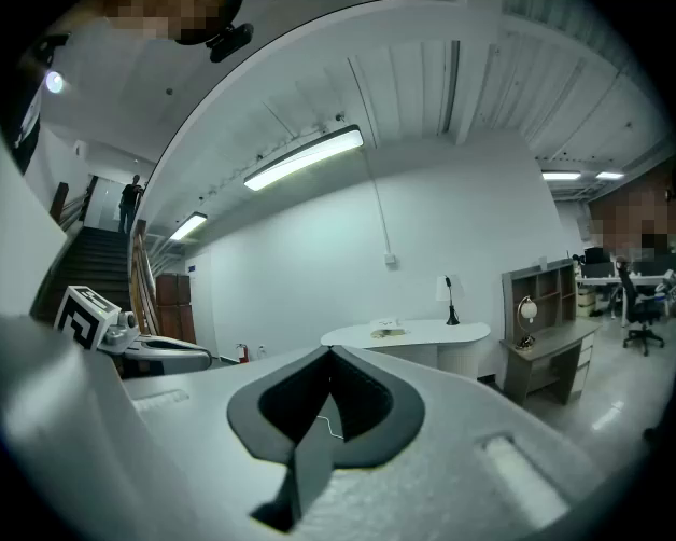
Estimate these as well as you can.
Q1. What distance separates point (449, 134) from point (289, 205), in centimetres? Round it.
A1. 206 cm.

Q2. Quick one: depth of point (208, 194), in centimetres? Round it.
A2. 176 cm.

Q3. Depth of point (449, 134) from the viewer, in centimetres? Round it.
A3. 123 cm.

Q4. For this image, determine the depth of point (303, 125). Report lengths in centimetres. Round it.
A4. 117 cm.

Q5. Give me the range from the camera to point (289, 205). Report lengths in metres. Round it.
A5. 1.90 m.

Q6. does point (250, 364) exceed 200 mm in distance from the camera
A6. No.

